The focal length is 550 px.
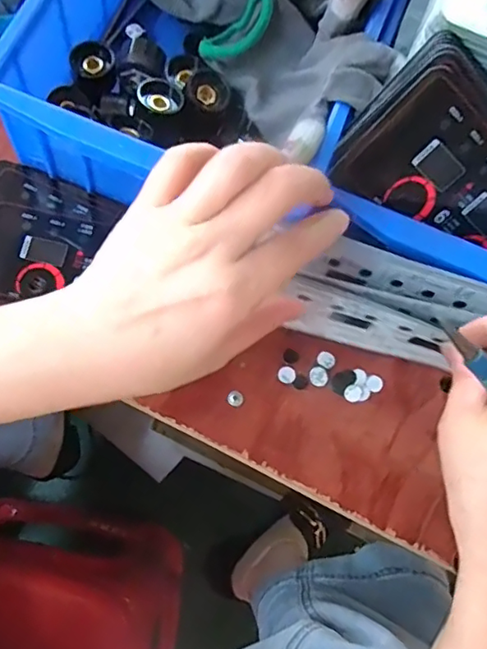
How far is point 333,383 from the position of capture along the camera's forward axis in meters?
0.376

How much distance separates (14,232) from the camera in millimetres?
361

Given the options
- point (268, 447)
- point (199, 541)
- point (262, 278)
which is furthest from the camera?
point (199, 541)

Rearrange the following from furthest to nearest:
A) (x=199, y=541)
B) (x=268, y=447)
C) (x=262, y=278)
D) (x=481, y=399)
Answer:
(x=199, y=541)
(x=268, y=447)
(x=481, y=399)
(x=262, y=278)

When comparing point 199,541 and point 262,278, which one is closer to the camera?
point 262,278

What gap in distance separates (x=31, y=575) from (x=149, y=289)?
1.531 feet

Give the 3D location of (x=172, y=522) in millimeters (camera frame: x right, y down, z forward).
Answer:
(-149, 408, 1097)

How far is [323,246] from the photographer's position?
265mm

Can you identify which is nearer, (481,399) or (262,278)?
(262,278)

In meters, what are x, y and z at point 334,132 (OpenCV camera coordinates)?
(0.050, -0.108, 0.334)

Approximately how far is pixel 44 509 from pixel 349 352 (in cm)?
80.6

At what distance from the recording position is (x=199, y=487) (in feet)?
3.660

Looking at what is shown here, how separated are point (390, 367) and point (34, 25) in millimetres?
313

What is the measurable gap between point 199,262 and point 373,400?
19.3 centimetres

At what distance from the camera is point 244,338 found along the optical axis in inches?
10.44

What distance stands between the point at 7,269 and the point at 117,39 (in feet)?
0.649

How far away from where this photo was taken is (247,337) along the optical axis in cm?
26.7

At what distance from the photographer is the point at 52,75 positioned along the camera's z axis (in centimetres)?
37.4

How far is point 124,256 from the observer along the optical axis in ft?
0.801

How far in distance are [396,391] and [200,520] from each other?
80.5 centimetres

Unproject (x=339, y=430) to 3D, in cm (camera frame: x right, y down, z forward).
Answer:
(6.1, 7.1, 36.7)

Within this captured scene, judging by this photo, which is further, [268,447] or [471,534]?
[268,447]

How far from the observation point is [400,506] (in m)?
0.358
